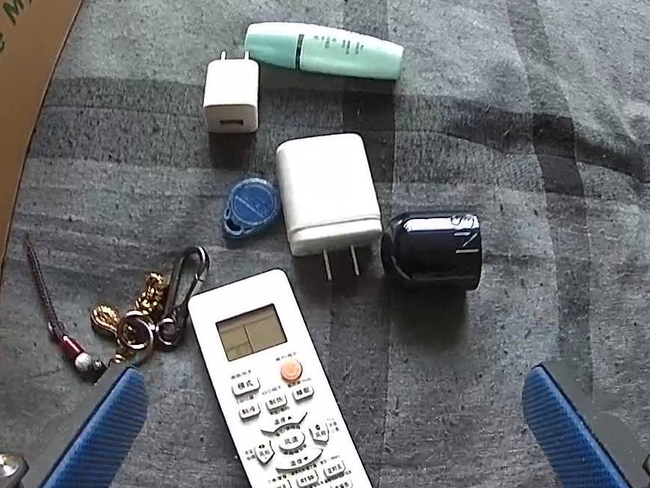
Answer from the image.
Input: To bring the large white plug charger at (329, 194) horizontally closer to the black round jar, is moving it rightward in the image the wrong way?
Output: no
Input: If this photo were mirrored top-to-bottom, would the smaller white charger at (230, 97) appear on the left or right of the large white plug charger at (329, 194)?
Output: left
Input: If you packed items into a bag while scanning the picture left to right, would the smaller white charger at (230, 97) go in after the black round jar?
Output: no
